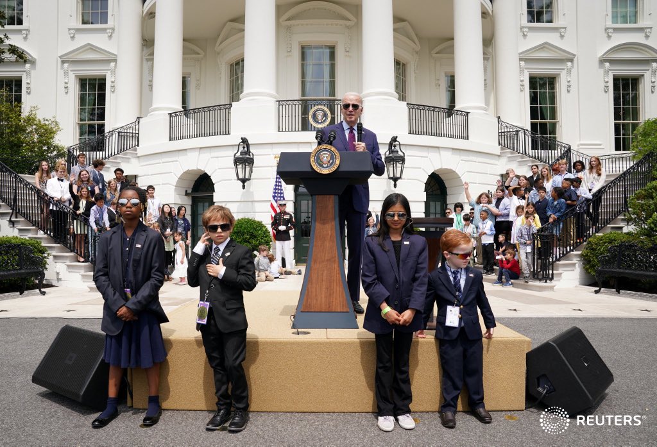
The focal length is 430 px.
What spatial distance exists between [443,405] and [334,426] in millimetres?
844

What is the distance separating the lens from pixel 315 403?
11.4ft

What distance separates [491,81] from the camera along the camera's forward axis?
21984 millimetres

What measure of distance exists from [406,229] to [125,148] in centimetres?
1808

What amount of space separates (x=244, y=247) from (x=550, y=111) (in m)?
22.7

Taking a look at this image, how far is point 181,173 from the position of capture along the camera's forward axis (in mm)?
16656

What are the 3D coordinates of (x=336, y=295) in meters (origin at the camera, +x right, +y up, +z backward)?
(0.08, -0.67, -4.06)

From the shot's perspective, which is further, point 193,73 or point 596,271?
point 193,73

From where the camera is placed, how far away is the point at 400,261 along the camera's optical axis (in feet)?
10.9

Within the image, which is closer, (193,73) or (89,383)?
(89,383)

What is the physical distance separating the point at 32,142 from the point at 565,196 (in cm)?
2126

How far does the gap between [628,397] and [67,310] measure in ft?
28.8

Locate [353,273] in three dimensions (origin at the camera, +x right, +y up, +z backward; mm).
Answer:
(264, -535, -4641)

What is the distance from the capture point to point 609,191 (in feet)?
42.7

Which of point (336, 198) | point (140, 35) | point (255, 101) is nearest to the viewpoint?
point (336, 198)

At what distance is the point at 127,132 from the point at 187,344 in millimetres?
17671

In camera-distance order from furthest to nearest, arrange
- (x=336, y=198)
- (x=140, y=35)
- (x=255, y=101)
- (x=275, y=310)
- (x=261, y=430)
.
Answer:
(x=140, y=35) → (x=255, y=101) → (x=275, y=310) → (x=336, y=198) → (x=261, y=430)

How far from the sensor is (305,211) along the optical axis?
16.9 meters

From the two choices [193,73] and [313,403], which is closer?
[313,403]

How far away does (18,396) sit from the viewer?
12.6ft

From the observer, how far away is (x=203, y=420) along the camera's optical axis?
334 cm

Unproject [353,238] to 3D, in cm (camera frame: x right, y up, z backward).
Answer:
(27, -16, -455)

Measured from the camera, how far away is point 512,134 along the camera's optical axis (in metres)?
18.6
